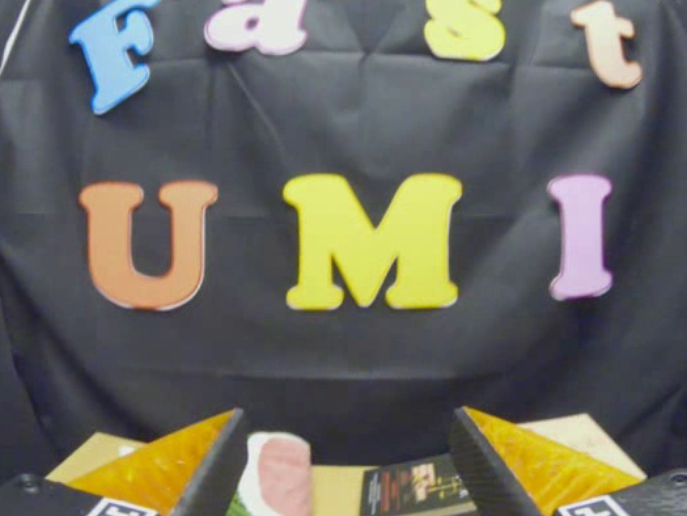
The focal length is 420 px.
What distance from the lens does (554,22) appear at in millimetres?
810

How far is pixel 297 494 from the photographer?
0.568 metres

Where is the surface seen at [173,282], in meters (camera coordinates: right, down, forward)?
(-0.371, 0.065, 0.870)

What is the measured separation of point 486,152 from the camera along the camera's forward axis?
84.5 centimetres

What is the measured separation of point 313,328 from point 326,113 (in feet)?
1.690

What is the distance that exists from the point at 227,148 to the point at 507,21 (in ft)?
2.489

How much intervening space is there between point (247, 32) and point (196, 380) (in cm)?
91.7

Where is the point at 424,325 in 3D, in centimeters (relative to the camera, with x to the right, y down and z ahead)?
(16.8, 16.3, 86.4)

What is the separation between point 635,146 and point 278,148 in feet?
2.800

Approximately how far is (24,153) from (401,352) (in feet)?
3.533

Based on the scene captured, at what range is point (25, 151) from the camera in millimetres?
816

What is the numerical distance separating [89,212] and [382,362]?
77.2 centimetres

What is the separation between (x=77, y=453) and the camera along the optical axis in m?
0.723

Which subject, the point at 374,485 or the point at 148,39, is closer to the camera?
the point at 374,485

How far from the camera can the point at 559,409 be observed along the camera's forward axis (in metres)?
0.867

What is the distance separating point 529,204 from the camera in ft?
2.785

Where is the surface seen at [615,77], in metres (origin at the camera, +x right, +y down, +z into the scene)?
(0.693, -0.515, 0.812)

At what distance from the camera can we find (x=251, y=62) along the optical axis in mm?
826

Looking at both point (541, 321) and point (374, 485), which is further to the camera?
point (541, 321)

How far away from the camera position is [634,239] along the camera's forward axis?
2.773 feet
